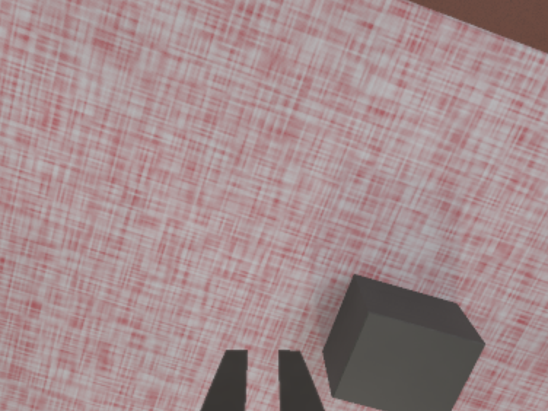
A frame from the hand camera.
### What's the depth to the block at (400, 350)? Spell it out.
Thirty-two centimetres.

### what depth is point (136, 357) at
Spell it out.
Thirty-seven centimetres.

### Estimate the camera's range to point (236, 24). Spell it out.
Thirty-one centimetres.

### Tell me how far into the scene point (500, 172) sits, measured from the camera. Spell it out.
Thirty-four centimetres.

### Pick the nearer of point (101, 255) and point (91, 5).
Point (91, 5).

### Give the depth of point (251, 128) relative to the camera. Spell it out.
Thirty-three centimetres.

